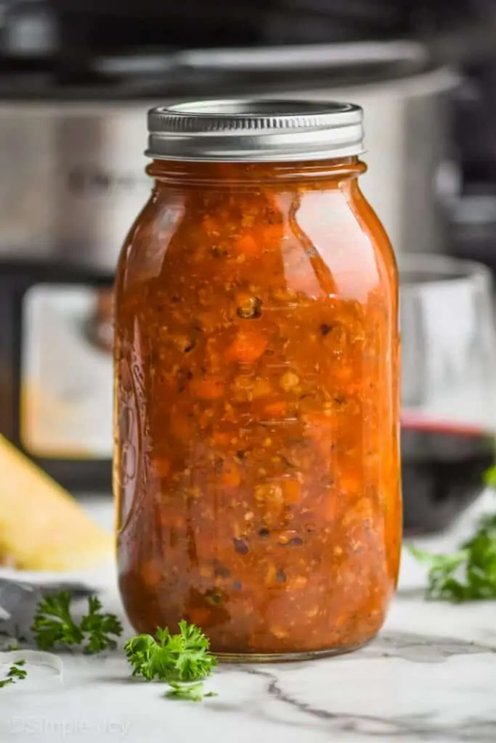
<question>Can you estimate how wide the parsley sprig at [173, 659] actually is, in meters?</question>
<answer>approximately 0.029 meters</answer>
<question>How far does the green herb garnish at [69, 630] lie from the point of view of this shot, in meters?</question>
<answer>approximately 0.761 meters</answer>
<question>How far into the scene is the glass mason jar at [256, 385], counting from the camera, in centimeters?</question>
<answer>approximately 72.6 centimeters</answer>
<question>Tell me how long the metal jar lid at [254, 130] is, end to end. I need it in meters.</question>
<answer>approximately 0.069 meters</answer>
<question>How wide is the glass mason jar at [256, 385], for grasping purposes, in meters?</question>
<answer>approximately 0.090 meters</answer>
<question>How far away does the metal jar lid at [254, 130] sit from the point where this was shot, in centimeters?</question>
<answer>approximately 72.1 centimeters</answer>
